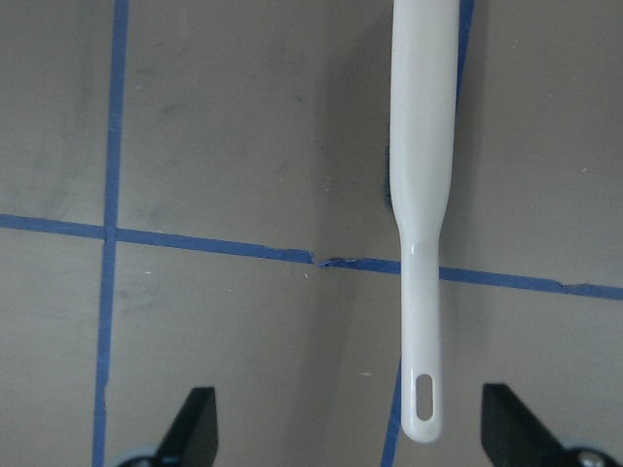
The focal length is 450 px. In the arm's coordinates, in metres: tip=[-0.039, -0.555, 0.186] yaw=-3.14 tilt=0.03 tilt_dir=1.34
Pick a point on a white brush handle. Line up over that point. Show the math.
White brush handle: pixel (424, 46)
Where the gripper would land: (331, 280)
Error right in the picture ≈ 0.053 m
Error up in the picture ≈ 0.154 m
Picture right, in the arm's axes = (cos(yaw), sin(yaw)) = (cos(-3.14), sin(-3.14)) = (-1.000, -0.002)
Picture up, in the arm's axes = (-sin(yaw), cos(yaw)) = (0.002, -1.000)
Move = error right · picture right + error up · picture up = 0.053 · (-1.000, -0.002) + 0.154 · (0.002, -1.000) = (-0.053, -0.154) m
Target = tip + move = (-0.039, -0.555) + (-0.053, -0.154) = (-0.092, -0.709) m
Length of the move = √((-0.053)² + (-0.154)²) = 0.163 m
Lined up before the move (within 0.02 m)? 0.163 ≥ 0.02, so no
